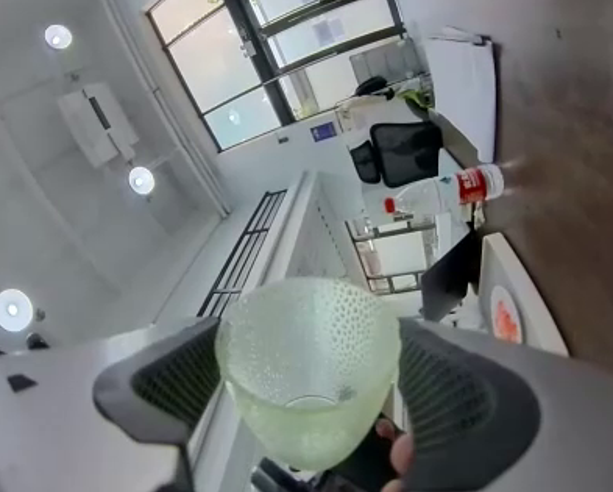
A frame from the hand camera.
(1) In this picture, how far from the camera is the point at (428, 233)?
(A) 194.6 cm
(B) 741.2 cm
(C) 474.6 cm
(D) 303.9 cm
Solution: C
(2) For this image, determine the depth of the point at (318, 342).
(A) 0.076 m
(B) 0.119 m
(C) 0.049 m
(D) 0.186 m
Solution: B
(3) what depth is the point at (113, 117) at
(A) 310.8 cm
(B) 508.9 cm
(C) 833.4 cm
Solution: A
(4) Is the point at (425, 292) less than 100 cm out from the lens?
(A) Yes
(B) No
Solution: A
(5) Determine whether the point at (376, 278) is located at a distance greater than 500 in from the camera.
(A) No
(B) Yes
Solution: A
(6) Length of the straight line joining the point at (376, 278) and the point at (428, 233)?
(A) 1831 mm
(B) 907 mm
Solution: A
